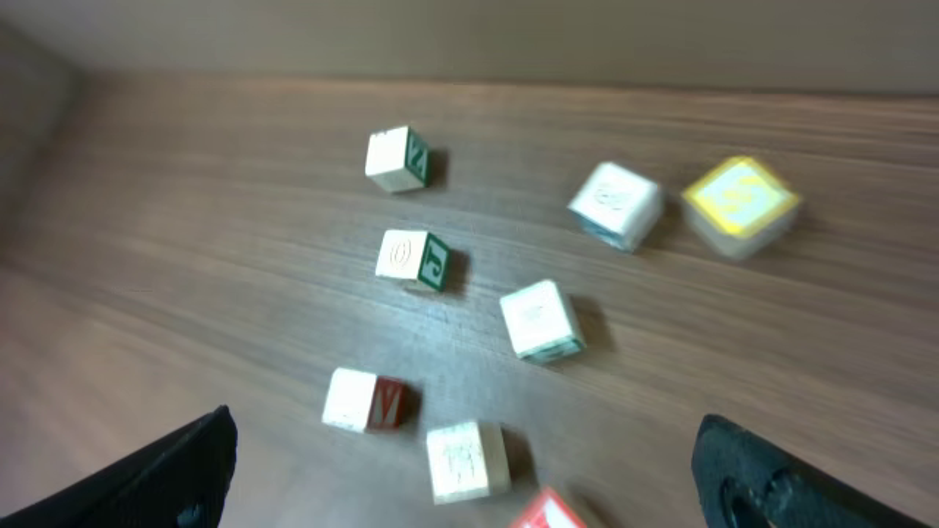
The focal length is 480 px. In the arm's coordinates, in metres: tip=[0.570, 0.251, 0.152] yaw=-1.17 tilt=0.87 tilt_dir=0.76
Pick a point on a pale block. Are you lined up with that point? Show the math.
Pale block: pixel (546, 336)
Spot straight below the gripper: (592, 444)
Offset right in the picture ≈ -0.012 m
Offset up in the picture ≈ 0.049 m
Picture right, in the arm's axes = (cos(yaw), sin(yaw)) = (cos(-1.17), sin(-1.17)) = (0.390, -0.921)
Picture up, in the arm's axes = (-sin(yaw), cos(yaw)) = (0.921, 0.390)
Move = offset right × picture right + offset up × picture up = -0.012 × (0.390, -0.921) + 0.049 × (0.921, 0.390) = (0.040, 0.030) m
New position = tip + move = (0.570, 0.251) + (0.040, 0.030) = (0.610, 0.281) m
Distance to move = √(0.040² + 0.030²) = 0.050 m
Lined up (within 0.02 m)? 0.050 ≥ 0.02, so no
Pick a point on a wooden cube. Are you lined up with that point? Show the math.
Wooden cube: pixel (618, 204)
Spot straight below the gripper: (592, 444)
Offset right in the picture ≈ 0.027 m
Offset up in the picture ≈ 0.110 m
Picture right, in the arm's axes = (cos(yaw), sin(yaw)) = (cos(-1.17), sin(-1.17)) = (0.390, -0.921)
Picture up, in the arm's axes = (-sin(yaw), cos(yaw)) = (0.921, 0.390)
Move = offset right × picture right + offset up × picture up = 0.027 × (0.390, -0.921) + 0.110 × (0.921, 0.390) = (0.112, 0.018) m
New position = tip + move = (0.570, 0.251) + (0.112, 0.018) = (0.682, 0.269) m
Distance to move = √(0.112² + 0.018²) = 0.113 m
Lined up (within 0.02 m)? 0.113 ≥ 0.02, so no
